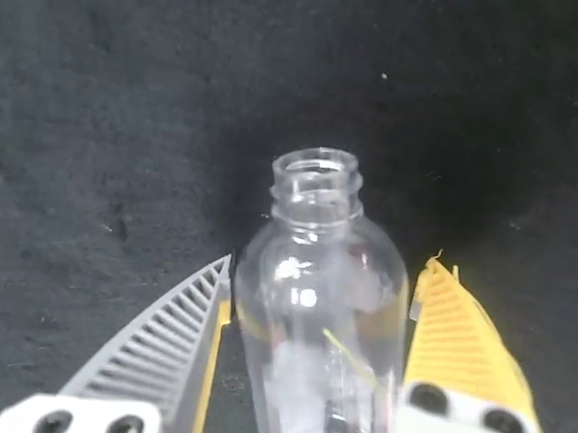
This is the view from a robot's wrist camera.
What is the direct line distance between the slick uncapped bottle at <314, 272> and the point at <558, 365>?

I'd say 0.101 metres.

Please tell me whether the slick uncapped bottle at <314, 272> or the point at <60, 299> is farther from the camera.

The point at <60, 299>, by depth.

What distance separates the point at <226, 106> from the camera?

The depth is 0.106 metres.

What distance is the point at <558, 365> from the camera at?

I'd say 0.145 metres.

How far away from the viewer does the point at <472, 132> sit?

It's roughly 0.111 metres from the lens.

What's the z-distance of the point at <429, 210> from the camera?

Close to 0.120 metres.

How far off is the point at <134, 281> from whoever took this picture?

Roughly 0.129 metres from the viewpoint.

